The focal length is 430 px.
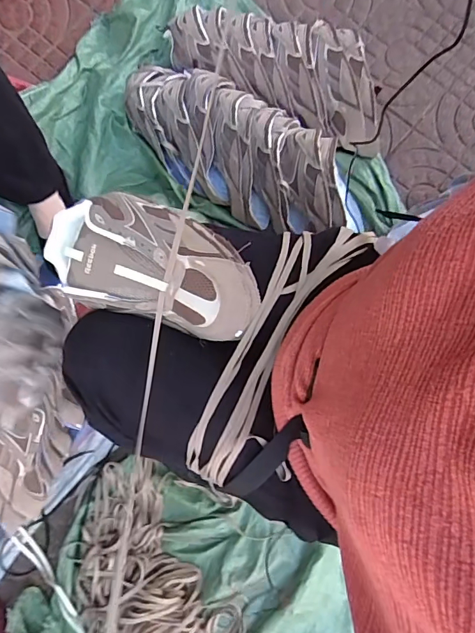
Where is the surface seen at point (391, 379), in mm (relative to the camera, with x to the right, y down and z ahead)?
(92, 38, 262)

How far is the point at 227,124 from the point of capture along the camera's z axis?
0.800 meters

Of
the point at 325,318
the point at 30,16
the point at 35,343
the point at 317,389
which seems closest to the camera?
the point at 317,389

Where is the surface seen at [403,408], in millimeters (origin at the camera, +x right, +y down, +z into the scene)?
(93, 51, 244)

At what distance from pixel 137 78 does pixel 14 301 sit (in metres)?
0.501

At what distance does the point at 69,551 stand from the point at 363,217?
0.867 meters

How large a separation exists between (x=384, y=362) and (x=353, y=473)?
0.070 meters

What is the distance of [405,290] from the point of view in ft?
0.893

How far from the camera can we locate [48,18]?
988mm

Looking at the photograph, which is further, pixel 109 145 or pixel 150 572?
pixel 109 145

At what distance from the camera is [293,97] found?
2.806 feet

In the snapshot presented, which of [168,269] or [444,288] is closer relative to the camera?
[444,288]

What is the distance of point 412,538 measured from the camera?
0.707 feet

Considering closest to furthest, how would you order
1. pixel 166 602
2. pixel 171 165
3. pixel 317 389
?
1. pixel 317 389
2. pixel 166 602
3. pixel 171 165

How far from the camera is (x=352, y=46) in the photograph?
807mm

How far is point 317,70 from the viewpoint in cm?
81.9

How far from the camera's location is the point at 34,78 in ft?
3.190

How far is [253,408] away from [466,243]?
0.301m

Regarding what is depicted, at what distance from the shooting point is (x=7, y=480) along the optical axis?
2.368 ft

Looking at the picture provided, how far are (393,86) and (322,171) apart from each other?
0.372m

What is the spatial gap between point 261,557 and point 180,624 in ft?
0.573

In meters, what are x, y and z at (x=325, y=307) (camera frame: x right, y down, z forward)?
(0.091, -0.009, 0.446)

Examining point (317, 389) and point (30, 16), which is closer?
point (317, 389)
